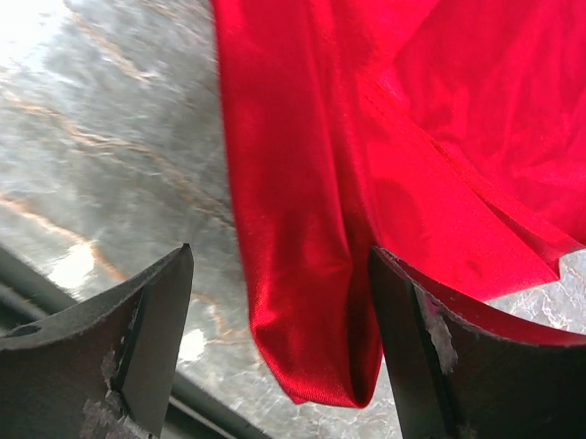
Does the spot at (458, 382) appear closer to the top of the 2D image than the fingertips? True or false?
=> False.
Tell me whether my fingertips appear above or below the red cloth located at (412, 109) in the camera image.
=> Below.
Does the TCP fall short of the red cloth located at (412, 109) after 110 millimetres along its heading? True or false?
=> False.
